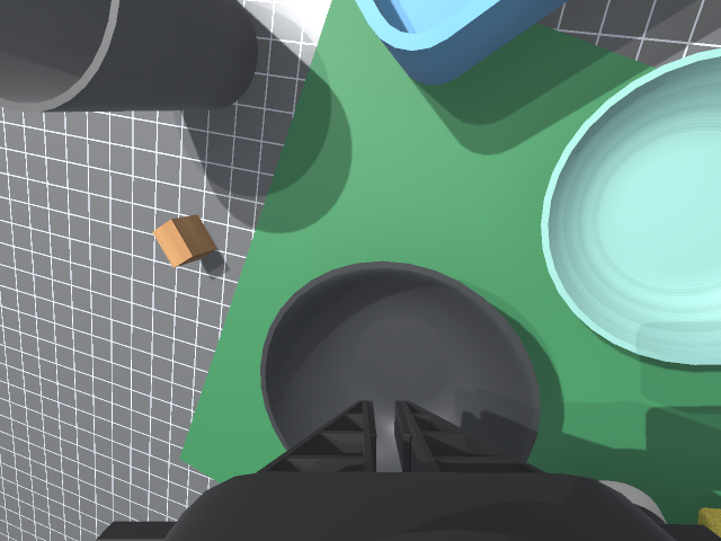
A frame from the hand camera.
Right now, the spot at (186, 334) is 191 mm from the gripper tips.
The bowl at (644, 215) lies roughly 156 mm from the fingertips.
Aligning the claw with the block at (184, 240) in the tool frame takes 113 mm to the left and 71 mm up.
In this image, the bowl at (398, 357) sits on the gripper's right.
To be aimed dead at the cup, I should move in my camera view up.
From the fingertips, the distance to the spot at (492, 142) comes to 144 mm.
